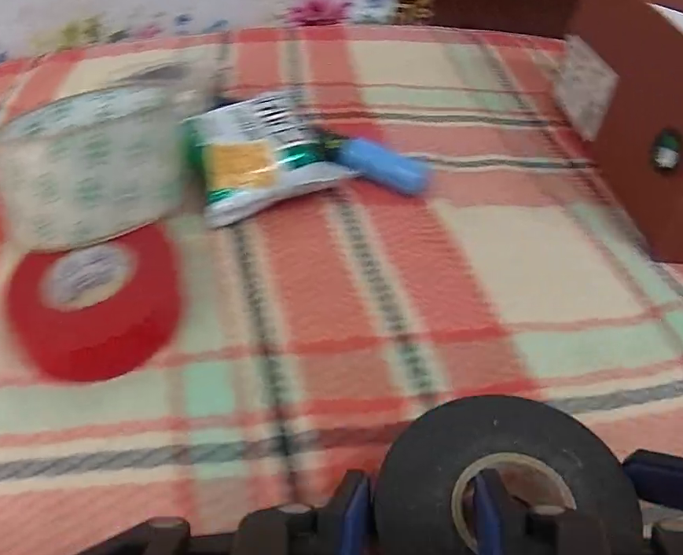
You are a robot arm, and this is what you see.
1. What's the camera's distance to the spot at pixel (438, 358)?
about 20.1 centimeters
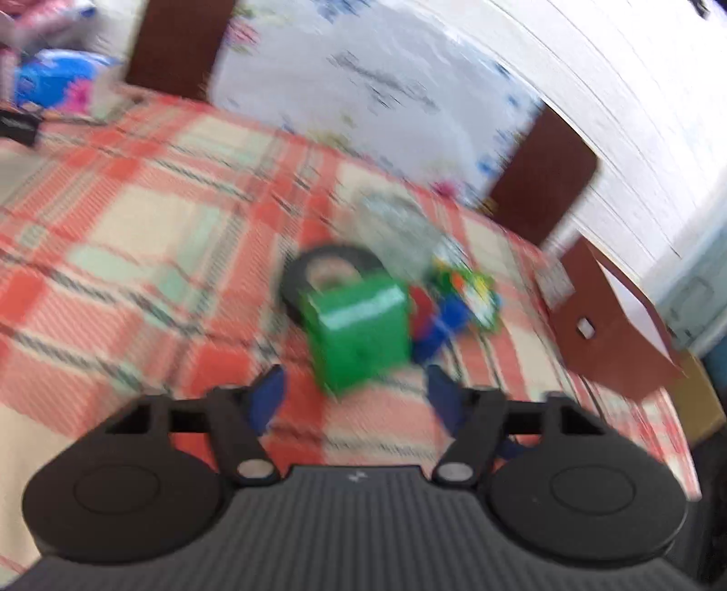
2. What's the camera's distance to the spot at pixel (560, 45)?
about 35.9 centimeters
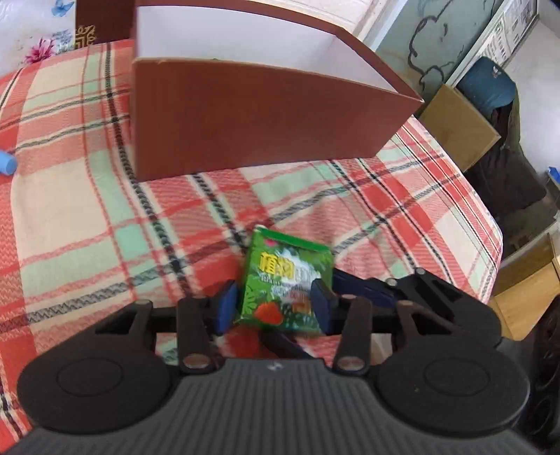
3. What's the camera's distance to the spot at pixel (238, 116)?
about 16.1 centimeters
